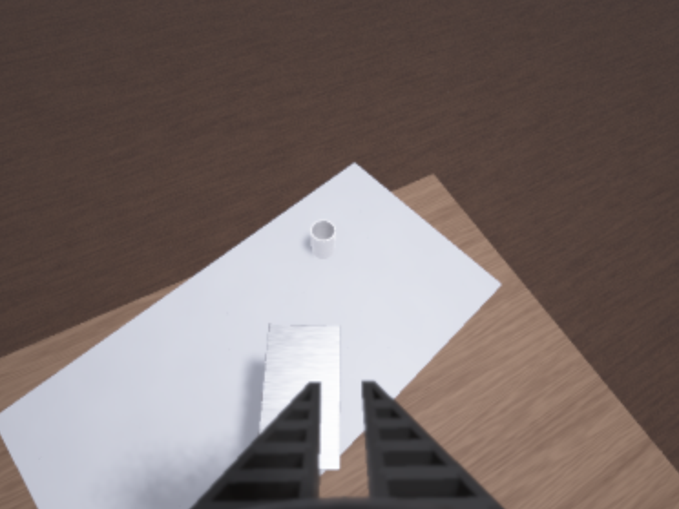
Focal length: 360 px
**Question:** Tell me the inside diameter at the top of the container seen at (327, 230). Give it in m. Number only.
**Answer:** 0.032

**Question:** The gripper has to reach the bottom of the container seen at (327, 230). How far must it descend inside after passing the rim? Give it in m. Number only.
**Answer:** 0.052

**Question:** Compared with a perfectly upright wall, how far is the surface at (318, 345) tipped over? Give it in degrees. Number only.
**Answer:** 90

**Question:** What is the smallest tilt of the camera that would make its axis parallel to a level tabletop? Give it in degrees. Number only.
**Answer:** 61

